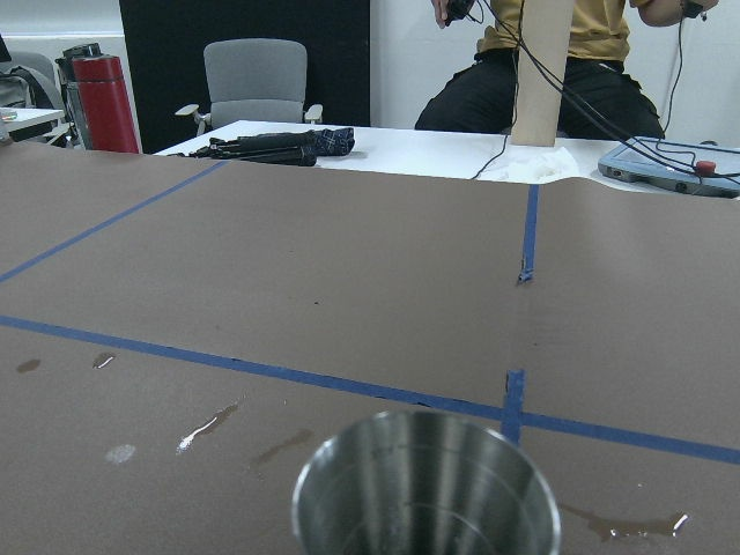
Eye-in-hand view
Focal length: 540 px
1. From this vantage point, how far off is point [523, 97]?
44.6 inches
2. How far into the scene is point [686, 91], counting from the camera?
85.4 inches
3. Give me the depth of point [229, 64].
89.9 inches
